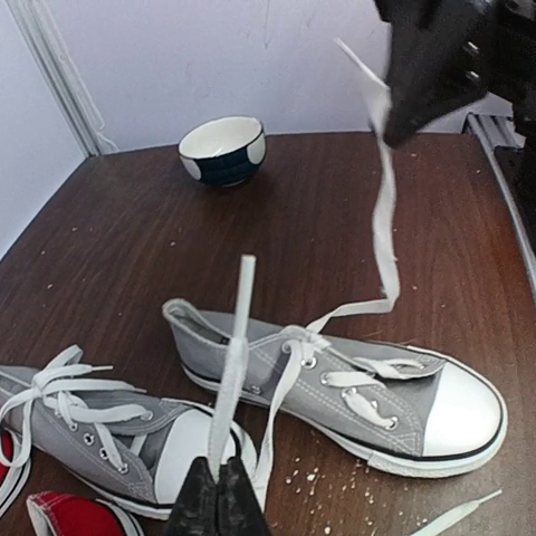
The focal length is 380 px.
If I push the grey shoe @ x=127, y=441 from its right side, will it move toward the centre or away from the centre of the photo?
away from the centre
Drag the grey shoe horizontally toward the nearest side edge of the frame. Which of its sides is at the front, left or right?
left
